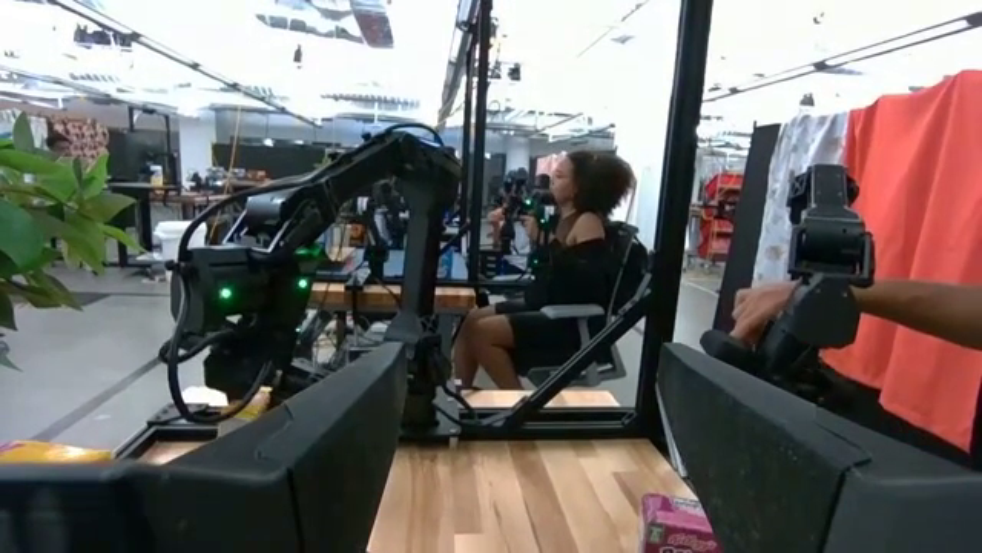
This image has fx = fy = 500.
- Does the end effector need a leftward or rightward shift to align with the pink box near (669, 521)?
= right
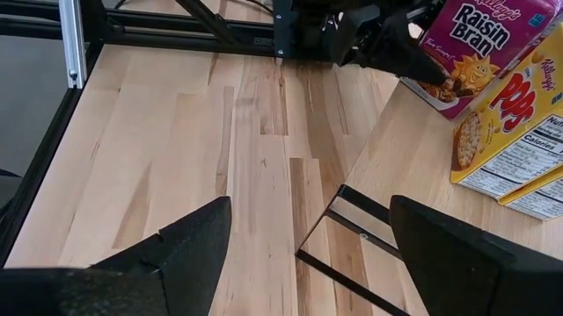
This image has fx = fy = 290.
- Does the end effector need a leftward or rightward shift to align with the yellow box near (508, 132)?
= right
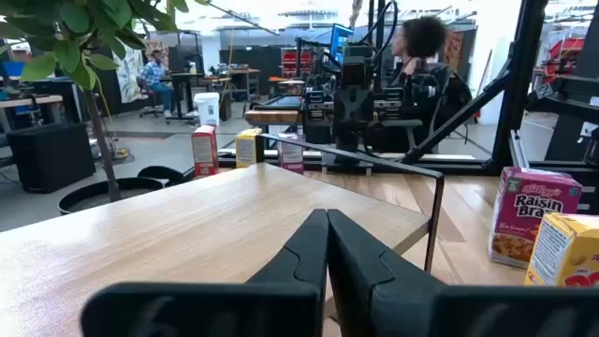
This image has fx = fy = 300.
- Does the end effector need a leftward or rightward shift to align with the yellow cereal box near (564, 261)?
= right
